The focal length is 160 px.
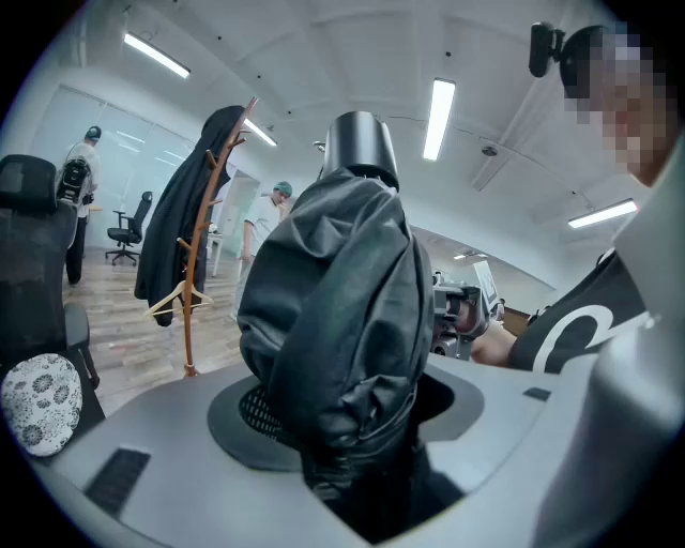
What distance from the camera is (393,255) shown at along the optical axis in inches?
2.71

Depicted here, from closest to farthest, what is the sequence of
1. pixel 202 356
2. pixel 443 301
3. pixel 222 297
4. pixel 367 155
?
pixel 367 155 < pixel 443 301 < pixel 202 356 < pixel 222 297

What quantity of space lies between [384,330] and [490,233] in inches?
157.15

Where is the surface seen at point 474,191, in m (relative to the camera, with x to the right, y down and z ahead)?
(2.628, -1.649, 2.508)

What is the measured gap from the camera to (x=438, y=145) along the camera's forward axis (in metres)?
1.561

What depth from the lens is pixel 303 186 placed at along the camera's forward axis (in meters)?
3.947

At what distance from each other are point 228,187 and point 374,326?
4.973 metres

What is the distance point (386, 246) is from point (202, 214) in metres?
0.873

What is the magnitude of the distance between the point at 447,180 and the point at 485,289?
359.7 cm

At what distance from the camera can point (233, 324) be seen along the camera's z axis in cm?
160.7

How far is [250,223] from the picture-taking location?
4.638ft

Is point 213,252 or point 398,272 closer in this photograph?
point 398,272

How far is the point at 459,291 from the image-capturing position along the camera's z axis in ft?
0.576

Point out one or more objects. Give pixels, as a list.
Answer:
- umbrella (343,309)

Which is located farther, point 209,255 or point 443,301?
point 209,255

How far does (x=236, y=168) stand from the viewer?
331.1 centimetres

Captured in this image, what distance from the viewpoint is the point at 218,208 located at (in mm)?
3348

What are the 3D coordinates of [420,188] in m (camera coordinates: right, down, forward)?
(1.524, -1.684, 2.840)
